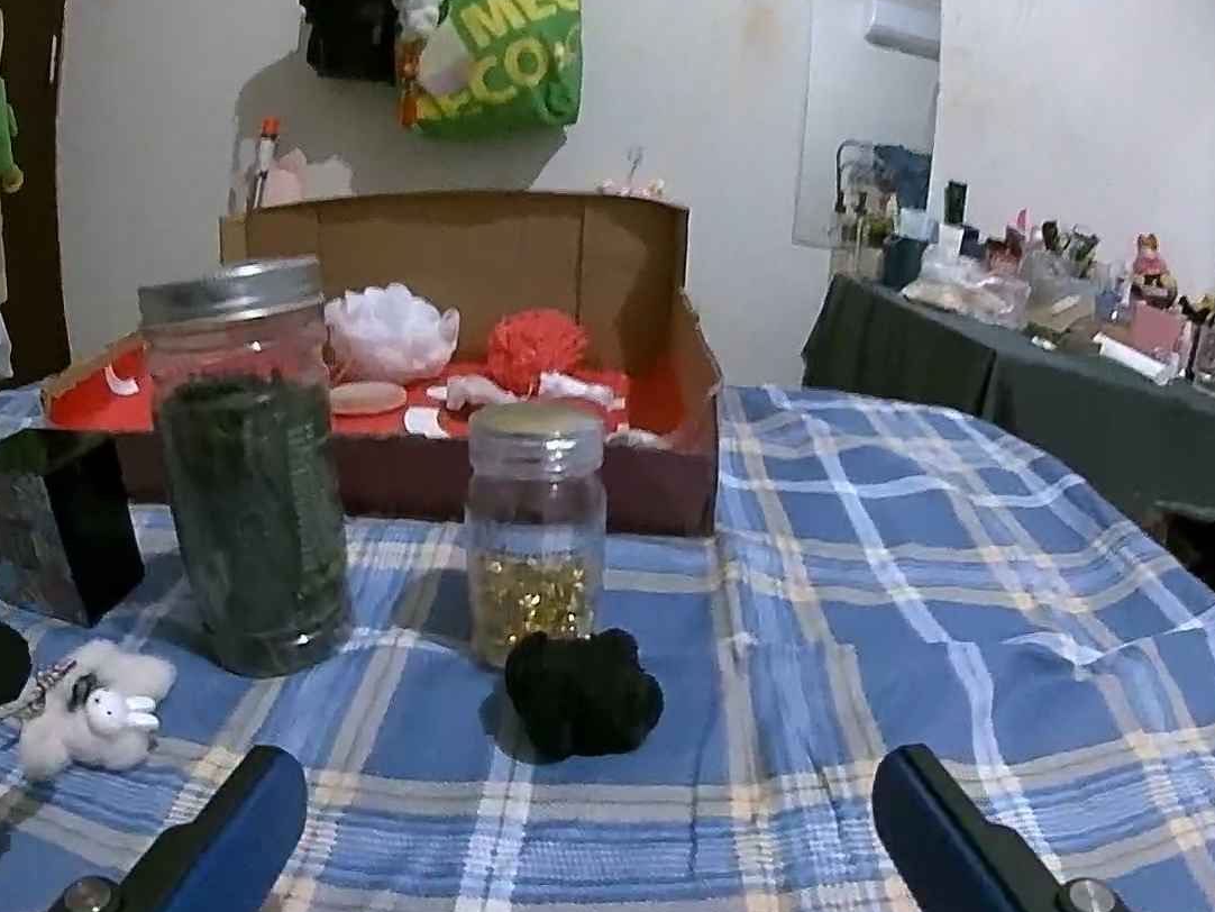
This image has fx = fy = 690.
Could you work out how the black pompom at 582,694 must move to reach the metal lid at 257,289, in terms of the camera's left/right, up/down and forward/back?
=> Left 8.4 cm, up 10.6 cm, back 2.5 cm
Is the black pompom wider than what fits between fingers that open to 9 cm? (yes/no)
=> No
